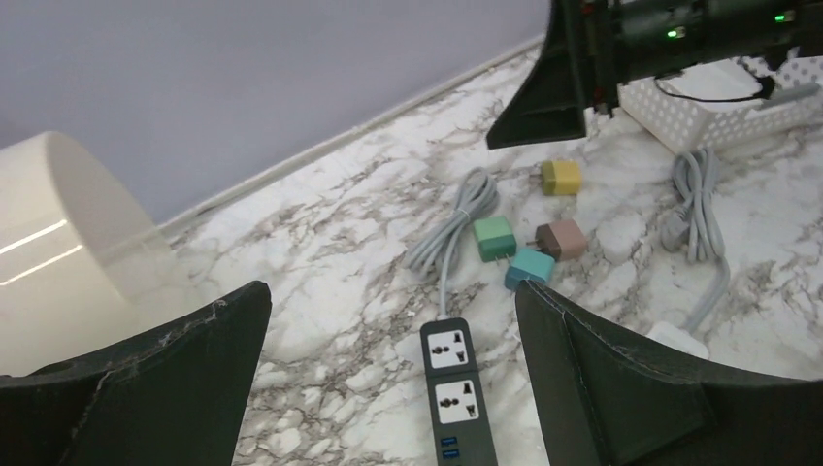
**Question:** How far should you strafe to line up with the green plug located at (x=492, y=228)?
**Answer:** Roughly 9.8 centimeters right for the green plug located at (x=492, y=228).

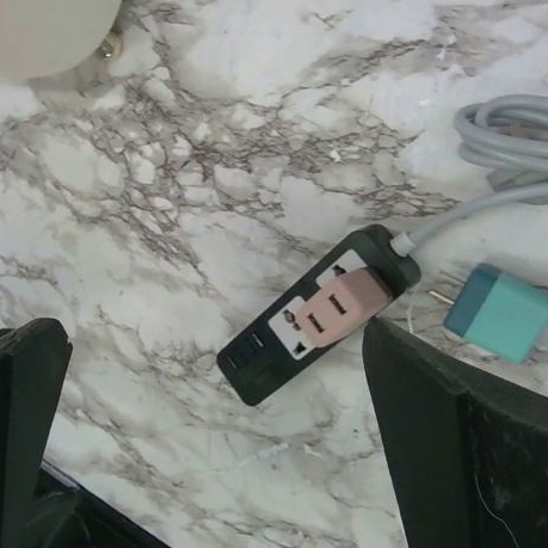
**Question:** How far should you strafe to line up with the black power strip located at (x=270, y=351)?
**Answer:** Roughly 3.4 centimeters right for the black power strip located at (x=270, y=351).

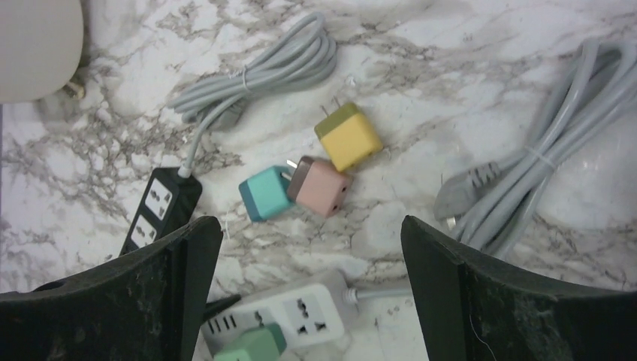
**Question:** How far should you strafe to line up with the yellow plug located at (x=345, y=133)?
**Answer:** Roughly 2.6 centimeters right for the yellow plug located at (x=345, y=133).

